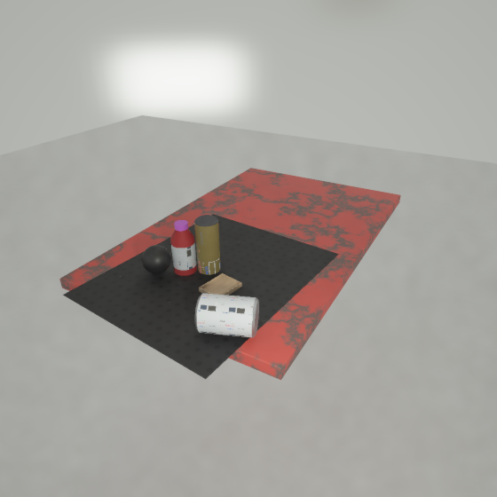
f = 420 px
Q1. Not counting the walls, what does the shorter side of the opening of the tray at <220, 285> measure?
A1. 56 mm

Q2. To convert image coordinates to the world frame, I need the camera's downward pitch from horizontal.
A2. 30°

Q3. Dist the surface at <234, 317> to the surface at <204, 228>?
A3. 241 mm

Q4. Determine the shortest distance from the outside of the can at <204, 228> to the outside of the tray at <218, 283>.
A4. 17 mm

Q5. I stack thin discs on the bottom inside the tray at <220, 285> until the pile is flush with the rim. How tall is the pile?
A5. 8 mm

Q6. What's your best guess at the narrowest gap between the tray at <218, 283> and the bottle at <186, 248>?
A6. 63 mm

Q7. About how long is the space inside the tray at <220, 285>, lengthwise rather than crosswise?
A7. 71 mm

